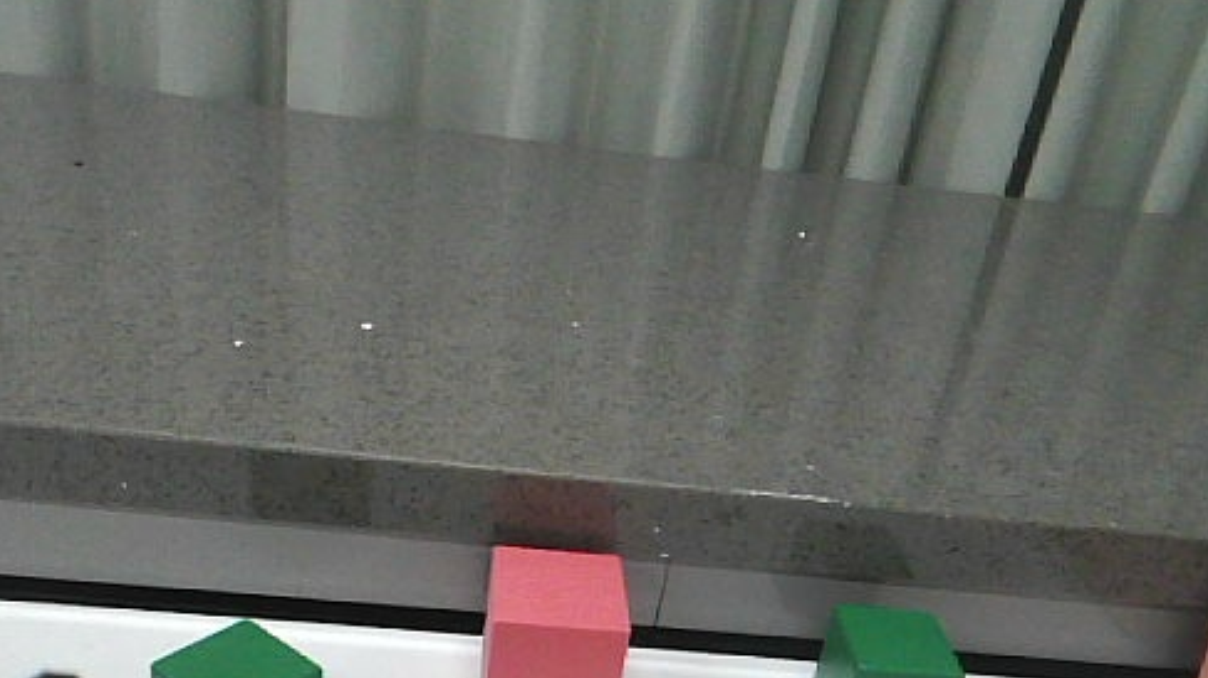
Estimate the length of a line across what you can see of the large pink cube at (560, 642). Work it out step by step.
Physical size ≈ 6.0 cm
Opposite edges: (487, 637), (627, 648)
Size in the image = √((627 − 487)² + (648 − 637)²) = 140 px
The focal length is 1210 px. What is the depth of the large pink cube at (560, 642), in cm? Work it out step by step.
Depth = focal length × physical size ÷ size in the image = 1210 × 6.0 ÷ 140 = 51.9 cm
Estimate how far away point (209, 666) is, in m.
0.480
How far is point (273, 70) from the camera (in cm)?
109.7
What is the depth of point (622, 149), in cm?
112.0
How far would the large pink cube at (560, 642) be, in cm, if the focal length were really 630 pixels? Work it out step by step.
Depth = focal length × physical size ÷ size in the image = 630 × 6.0 ÷ 140 = 27.0 cm
